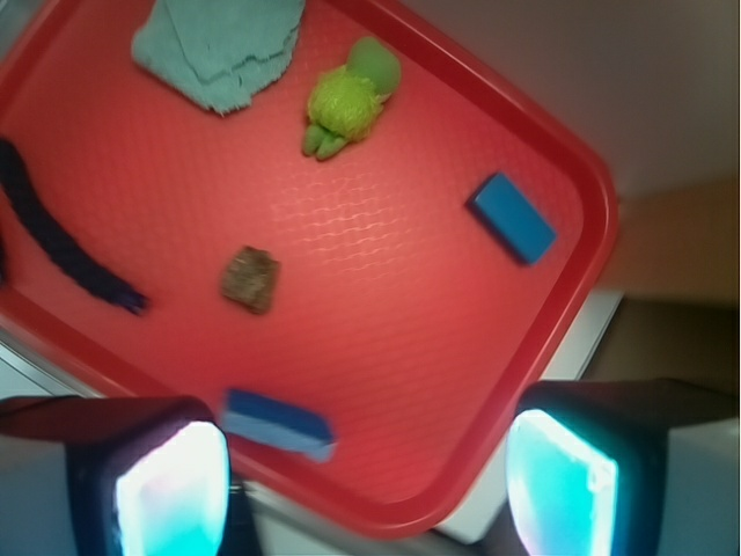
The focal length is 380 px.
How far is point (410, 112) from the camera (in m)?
0.27
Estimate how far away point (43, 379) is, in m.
0.24
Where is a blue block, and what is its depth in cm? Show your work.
Location: (512, 218)
Endpoints: (481, 185), (544, 253)
Size in the image = sqrt((544 - 481)**2 + (253 - 185)**2) = 93 px
Physical size ~ 6.7 cm
Depth = focal length * physical size / size in the image = 380 * 6.7 / 93 = 27.4 cm
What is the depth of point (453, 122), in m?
0.27
